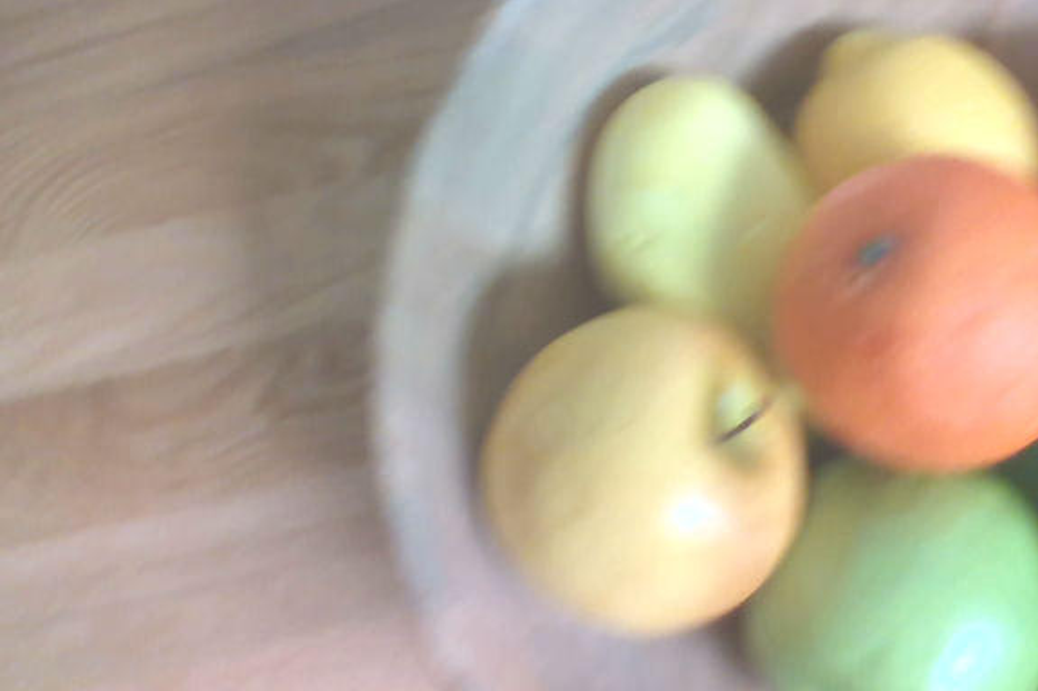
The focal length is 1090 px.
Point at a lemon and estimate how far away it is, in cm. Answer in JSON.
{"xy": [892, 96], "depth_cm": 31.4}
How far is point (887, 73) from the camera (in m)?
0.317
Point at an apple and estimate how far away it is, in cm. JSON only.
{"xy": [643, 455], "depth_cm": 27.1}
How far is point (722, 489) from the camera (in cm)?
27.2
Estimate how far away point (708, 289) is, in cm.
31.3
